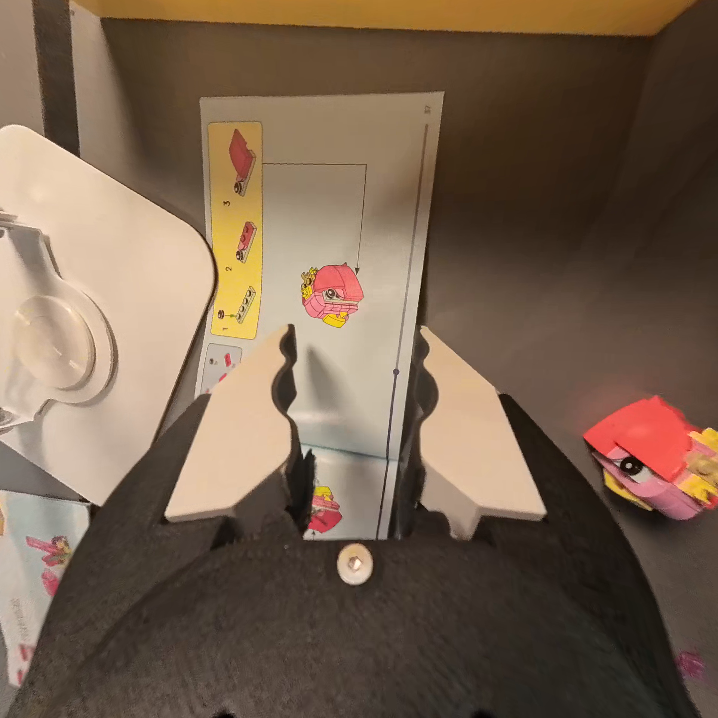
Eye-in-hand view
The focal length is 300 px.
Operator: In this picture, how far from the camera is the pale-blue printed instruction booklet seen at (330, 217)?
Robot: Its depth is about 15.9 centimetres.
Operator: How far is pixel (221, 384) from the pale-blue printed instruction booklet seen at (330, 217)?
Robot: Straight line: 10.8 centimetres.
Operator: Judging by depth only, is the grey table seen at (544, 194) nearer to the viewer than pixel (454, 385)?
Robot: no
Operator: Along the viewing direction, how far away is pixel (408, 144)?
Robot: The camera is 14.5 centimetres from pixel (408, 144).
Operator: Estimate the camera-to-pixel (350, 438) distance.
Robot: 17.5 centimetres from the camera.
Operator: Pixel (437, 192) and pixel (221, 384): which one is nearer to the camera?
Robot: That would be pixel (221, 384).
